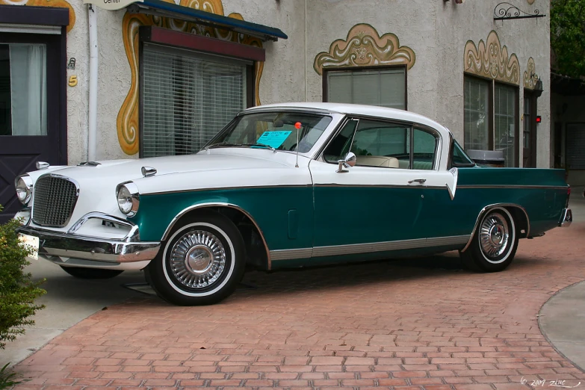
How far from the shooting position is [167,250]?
610 centimetres

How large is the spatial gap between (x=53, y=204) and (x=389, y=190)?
2.93 metres

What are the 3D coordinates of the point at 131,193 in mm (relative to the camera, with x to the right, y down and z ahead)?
(-1168, -14, 5855)

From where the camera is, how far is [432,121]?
26.7 ft

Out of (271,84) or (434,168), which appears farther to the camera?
(271,84)

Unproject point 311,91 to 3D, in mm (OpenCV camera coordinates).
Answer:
(327, -1809, 14078)

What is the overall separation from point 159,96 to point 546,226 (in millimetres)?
5371

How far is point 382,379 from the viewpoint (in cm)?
445

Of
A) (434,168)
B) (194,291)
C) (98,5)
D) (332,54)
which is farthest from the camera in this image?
(332,54)

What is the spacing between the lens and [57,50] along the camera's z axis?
32.1ft

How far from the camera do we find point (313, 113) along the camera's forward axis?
290 inches

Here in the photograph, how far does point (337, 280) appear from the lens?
7945 millimetres

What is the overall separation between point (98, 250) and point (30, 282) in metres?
1.33

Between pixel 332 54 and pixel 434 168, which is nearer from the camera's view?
pixel 434 168

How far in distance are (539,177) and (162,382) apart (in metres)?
5.65

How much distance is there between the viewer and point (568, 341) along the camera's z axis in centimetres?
534

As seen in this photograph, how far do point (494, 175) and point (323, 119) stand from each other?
6.94 feet

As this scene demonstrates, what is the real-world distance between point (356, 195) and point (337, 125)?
2.17 feet

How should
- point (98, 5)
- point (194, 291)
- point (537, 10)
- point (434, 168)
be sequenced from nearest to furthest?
point (194, 291) → point (434, 168) → point (98, 5) → point (537, 10)

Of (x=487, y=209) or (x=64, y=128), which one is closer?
(x=487, y=209)

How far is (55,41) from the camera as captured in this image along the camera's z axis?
9.78m

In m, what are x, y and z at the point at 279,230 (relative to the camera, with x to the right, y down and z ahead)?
(-0.11, 0.29, 6.60)

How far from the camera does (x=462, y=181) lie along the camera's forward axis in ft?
26.1
